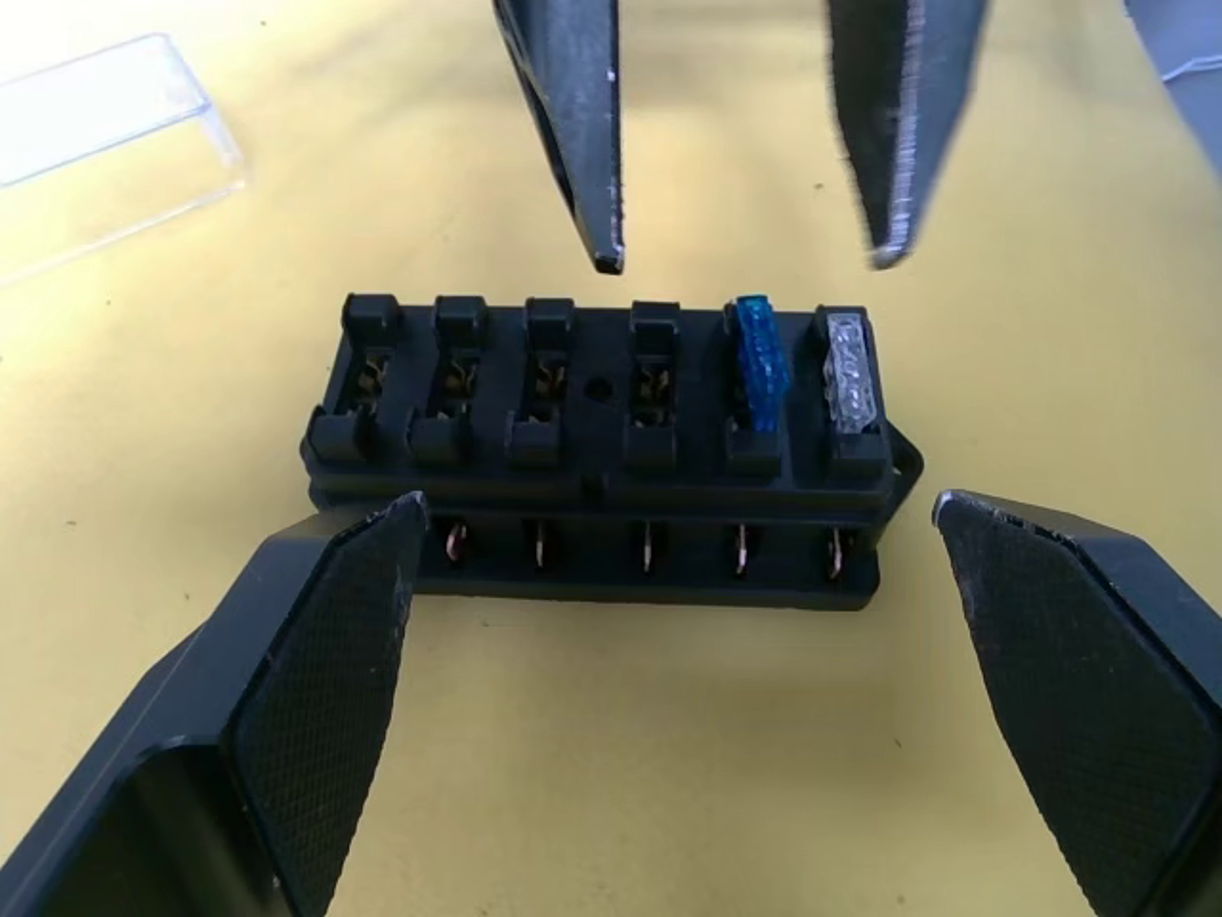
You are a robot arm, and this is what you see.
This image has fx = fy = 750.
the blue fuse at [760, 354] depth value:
113 mm
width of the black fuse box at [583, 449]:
49 mm
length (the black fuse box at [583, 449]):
103 mm
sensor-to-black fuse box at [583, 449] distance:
114 mm
